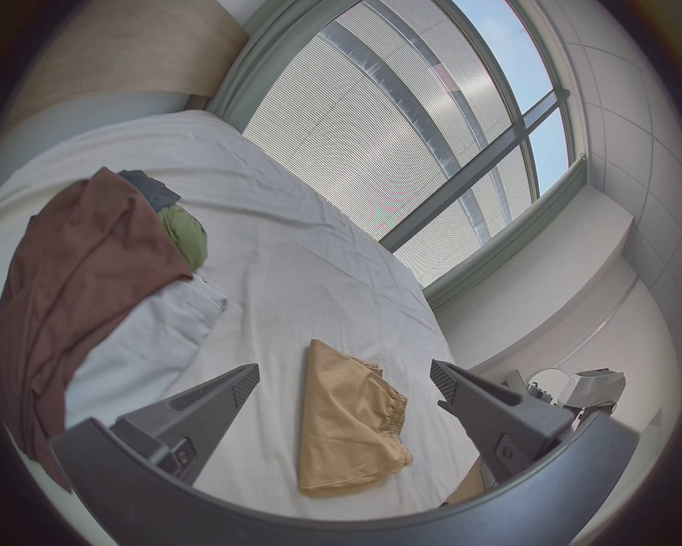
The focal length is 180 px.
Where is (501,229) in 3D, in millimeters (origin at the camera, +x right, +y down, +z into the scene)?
(1652, -459, 1485)

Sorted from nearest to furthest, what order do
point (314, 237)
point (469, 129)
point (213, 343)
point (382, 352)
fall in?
point (213, 343) → point (382, 352) → point (314, 237) → point (469, 129)

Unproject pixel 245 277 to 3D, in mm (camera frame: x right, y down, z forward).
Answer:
(-189, 6, 341)

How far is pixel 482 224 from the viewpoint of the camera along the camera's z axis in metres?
1.44

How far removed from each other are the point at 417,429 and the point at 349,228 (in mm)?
985

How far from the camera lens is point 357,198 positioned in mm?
1281

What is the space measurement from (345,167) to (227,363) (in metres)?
1.24

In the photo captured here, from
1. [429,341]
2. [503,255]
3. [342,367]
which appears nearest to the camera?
[342,367]

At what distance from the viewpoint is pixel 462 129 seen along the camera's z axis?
3.222 feet

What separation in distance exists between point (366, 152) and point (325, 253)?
87.5 cm

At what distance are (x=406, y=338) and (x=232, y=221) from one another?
0.71 m

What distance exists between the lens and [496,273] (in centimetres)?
168.0

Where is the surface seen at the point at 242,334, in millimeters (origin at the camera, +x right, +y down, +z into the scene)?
(-161, 99, 270)

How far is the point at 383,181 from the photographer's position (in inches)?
48.12

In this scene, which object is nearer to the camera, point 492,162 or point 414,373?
point 414,373

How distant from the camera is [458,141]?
3.441 ft

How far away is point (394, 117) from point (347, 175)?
498 mm

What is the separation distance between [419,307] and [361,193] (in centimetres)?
88.0

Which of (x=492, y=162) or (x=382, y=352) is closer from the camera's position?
(x=382, y=352)

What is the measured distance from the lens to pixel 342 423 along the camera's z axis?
0.24 metres

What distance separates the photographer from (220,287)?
283 millimetres

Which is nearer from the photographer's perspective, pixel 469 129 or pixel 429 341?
pixel 429 341

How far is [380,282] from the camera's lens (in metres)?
0.85
